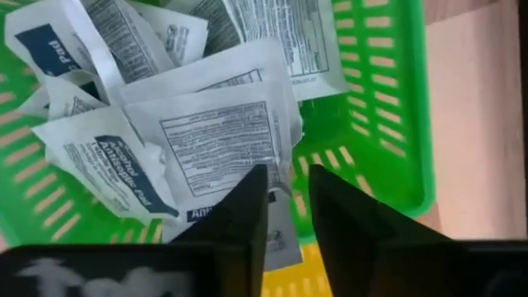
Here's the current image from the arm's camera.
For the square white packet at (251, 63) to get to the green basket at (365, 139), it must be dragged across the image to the right.
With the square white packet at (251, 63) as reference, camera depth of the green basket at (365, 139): farther.
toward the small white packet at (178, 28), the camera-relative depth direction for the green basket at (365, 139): closer
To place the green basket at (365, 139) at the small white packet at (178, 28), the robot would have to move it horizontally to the left in the image.
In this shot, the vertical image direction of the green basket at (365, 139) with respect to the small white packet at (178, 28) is down.
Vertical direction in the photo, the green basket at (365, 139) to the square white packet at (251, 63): up.
